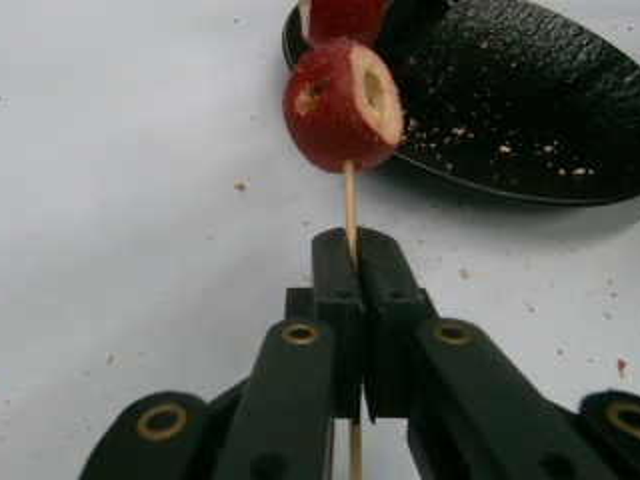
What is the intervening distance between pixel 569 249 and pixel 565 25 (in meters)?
0.179

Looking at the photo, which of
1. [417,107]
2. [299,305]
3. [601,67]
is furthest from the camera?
[601,67]

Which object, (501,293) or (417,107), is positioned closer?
(501,293)

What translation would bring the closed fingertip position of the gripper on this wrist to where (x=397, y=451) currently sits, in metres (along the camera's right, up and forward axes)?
(0.016, -0.053, 0.011)

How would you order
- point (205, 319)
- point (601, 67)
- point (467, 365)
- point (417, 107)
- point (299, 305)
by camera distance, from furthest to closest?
point (601, 67) → point (417, 107) → point (205, 319) → point (299, 305) → point (467, 365)

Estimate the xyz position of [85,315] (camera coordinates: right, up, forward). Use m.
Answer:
(-0.075, -0.024, 0.136)

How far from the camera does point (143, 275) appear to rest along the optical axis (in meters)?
0.149

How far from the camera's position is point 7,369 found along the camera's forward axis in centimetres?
12.2

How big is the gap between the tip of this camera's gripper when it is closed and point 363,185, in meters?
0.086

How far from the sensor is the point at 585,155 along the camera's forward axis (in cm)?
20.9

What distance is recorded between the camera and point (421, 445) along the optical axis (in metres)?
0.073

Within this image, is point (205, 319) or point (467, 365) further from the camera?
point (205, 319)

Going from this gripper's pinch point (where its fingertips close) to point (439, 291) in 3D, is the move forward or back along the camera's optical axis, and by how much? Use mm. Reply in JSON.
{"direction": "forward", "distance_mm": 49}

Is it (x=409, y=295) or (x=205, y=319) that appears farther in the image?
(x=205, y=319)

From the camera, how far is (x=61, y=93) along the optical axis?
201mm

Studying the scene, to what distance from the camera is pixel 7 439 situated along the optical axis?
112mm

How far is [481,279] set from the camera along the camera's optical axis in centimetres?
17.0

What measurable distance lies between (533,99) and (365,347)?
0.218m

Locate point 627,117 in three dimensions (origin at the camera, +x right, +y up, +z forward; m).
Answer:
(0.162, 0.065, 0.232)

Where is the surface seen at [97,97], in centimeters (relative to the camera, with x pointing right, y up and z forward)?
(-10.7, 6.8, 20.3)

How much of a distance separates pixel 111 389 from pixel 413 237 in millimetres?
121

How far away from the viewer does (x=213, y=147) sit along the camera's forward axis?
0.194 m

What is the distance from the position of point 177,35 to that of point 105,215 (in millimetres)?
139

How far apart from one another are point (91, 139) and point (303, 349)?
16.5 centimetres

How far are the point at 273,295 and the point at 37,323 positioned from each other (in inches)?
2.95

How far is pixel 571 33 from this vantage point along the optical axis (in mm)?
279

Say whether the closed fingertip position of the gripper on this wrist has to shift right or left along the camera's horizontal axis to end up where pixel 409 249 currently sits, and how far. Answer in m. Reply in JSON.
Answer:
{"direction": "right", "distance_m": 0.029}
